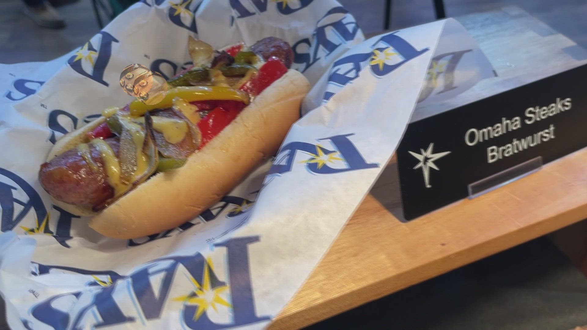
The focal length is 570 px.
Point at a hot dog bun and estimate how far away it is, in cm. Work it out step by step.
Position in the image: (199, 166)
Endpoints: (93, 228), (308, 89)
Size in pixels = √((308 - 93)² + (228 - 89)²) = 256 px
Physical size ≈ 16.4 cm
Depth = focal length · physical size / size in pixels = 570 · 16.4 / 256 = 36.5 cm
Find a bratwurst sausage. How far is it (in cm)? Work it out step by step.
Position in the image: (77, 177)
Endpoints: (40, 182), (105, 174)
Size in pixels = √((105 - 40)² + (182 - 174)²) = 65 px
Physical size ≈ 3.7 cm
Depth = focal length · physical size / size in pixels = 570 · 3.7 / 65 = 32.4 cm
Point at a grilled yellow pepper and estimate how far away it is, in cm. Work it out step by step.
Position in the image: (190, 97)
Endpoints: (129, 105), (245, 93)
Size in pixels = √((245 - 129)² + (105 - 93)²) = 117 px
Physical size ≈ 7.6 cm
Depth = focal length · physical size / size in pixels = 570 · 7.6 / 117 = 37.0 cm
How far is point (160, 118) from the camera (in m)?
0.354
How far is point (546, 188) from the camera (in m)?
0.313
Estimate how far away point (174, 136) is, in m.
0.351
